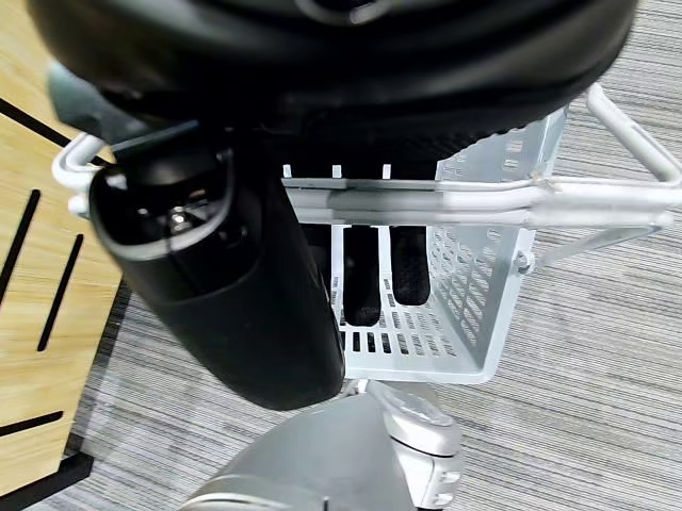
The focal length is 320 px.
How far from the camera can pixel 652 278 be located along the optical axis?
55.5cm

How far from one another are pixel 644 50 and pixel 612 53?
88.4 centimetres

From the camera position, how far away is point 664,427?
20.21 inches

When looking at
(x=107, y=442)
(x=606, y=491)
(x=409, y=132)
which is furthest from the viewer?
(x=107, y=442)

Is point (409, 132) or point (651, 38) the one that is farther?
point (651, 38)

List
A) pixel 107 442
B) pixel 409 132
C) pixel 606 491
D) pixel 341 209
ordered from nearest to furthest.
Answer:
pixel 409 132 → pixel 341 209 → pixel 606 491 → pixel 107 442

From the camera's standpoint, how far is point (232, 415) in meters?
0.63

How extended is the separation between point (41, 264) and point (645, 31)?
1172mm

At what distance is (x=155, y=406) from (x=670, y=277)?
99.5 centimetres

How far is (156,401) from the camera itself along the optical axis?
65.8 centimetres

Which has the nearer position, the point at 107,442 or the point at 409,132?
the point at 409,132

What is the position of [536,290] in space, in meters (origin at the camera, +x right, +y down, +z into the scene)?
(0.356, 0.046, 0.582)

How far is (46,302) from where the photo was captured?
1.625ft

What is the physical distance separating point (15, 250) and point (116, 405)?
390 mm

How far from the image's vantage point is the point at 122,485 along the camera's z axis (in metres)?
0.64

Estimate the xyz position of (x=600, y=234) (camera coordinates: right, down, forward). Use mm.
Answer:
(140, -16, 173)

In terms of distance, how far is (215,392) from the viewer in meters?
0.64

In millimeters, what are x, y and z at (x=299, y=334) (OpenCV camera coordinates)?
(-9, 16, 74)

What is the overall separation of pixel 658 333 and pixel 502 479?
36.2 centimetres

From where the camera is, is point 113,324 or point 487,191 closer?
point 487,191

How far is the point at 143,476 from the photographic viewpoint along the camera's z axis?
63.6 cm

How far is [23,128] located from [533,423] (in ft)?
2.89

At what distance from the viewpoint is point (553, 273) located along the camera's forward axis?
0.58 metres
